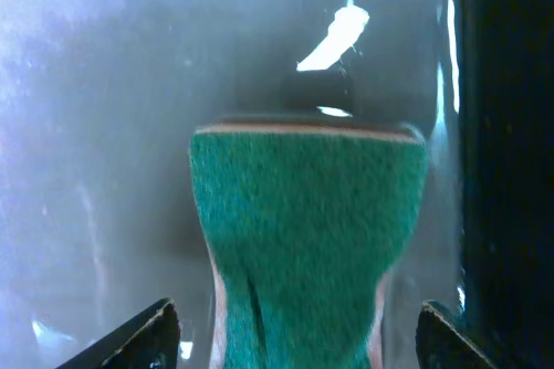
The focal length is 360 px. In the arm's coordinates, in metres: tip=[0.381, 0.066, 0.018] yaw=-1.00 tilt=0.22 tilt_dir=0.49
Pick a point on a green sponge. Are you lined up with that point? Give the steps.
Green sponge: pixel (307, 189)
Where the gripper would land: (295, 281)
Offset right in the picture ≈ 0.002 m
Offset up in the picture ≈ 0.037 m
Picture right, in the arm's axes = (cos(yaw), sin(yaw)) = (cos(-1.00), sin(-1.00)) = (0.540, -0.841)
Picture up, in the arm's axes = (-sin(yaw), cos(yaw)) = (0.841, 0.540)
Move = offset right * picture right + offset up * picture up = 0.002 * (0.540, -0.841) + 0.037 * (0.841, 0.540) = (0.032, 0.018) m
Goal = tip + move = (0.381, 0.066) + (0.032, 0.018) = (0.413, 0.084) m
Length of the move = sqrt(0.032^2 + 0.018^2) = 0.037 m
Lined up (within 0.02 m)? 0.037 >= 0.02, so no
